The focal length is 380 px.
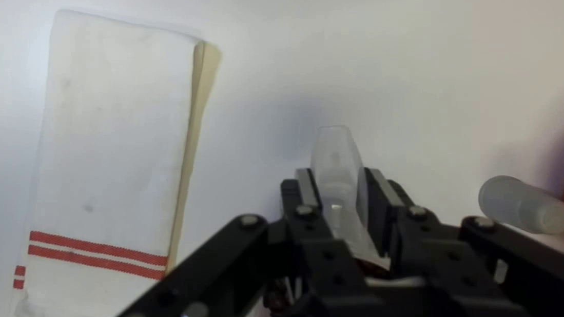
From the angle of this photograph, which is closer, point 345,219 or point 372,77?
point 345,219

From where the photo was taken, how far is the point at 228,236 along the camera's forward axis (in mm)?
112

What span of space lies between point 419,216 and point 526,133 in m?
0.315

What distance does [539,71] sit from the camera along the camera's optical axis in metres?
0.371

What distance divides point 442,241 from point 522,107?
333 mm

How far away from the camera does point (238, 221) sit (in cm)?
12.1

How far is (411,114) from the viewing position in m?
0.373

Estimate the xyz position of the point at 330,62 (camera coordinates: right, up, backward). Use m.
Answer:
(0.047, 0.093, -0.367)

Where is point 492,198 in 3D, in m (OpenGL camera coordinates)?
(0.198, -0.038, -0.365)

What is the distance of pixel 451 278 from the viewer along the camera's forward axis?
0.092 meters

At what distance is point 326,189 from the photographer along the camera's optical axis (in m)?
0.159

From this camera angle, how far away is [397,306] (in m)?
0.089

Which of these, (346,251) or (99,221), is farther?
(99,221)

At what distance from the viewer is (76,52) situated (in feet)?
1.165

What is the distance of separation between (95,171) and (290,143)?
0.196m

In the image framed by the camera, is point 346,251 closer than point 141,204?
Yes

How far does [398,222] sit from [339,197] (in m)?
0.037
